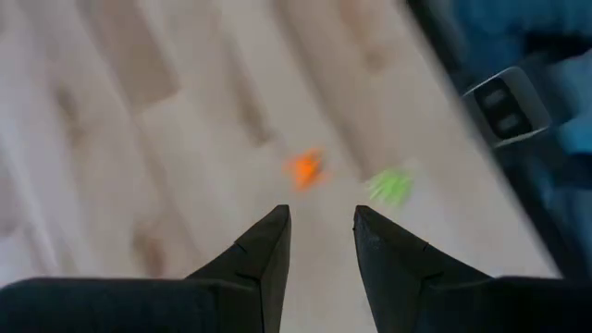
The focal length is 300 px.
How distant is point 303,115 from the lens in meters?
0.22

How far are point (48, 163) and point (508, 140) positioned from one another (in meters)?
0.32

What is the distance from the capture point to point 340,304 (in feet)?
0.68

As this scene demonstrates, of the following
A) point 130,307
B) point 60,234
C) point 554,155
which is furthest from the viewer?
point 60,234

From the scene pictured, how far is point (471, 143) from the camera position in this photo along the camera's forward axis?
0.22m

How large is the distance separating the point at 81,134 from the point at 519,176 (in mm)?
323

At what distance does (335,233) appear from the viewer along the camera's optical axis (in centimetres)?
21.2

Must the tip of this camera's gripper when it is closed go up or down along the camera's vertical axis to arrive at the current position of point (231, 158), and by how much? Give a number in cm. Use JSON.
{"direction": "up", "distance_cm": 2.7}

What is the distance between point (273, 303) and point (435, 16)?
25.1 centimetres

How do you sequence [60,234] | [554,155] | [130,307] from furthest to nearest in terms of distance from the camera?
[60,234]
[554,155]
[130,307]

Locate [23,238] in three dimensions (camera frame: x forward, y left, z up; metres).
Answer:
(0.207, 0.192, -0.048)

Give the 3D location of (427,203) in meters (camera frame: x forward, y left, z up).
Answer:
(0.215, -0.094, -0.025)

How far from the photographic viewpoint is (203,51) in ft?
0.74

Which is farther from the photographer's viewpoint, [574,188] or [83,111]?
[83,111]

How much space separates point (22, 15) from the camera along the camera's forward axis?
0.747 feet

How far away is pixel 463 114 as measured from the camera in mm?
224

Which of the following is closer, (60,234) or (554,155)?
(554,155)

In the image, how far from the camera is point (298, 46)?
0.23 meters

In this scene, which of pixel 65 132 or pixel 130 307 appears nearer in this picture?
pixel 130 307

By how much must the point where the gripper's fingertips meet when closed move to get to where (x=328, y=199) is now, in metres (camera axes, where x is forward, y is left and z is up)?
(0.105, -0.012, -0.003)

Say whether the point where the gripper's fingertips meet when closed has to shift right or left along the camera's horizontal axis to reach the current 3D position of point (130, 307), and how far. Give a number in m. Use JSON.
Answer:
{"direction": "left", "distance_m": 0.029}

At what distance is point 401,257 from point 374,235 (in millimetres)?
15

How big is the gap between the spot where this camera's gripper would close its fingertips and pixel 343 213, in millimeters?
107

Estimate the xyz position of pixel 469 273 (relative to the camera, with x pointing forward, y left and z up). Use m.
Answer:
(0.062, -0.036, -0.022)

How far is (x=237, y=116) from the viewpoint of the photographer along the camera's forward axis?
0.725ft

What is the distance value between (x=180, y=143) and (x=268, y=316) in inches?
7.06

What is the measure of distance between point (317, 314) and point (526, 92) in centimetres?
19.1
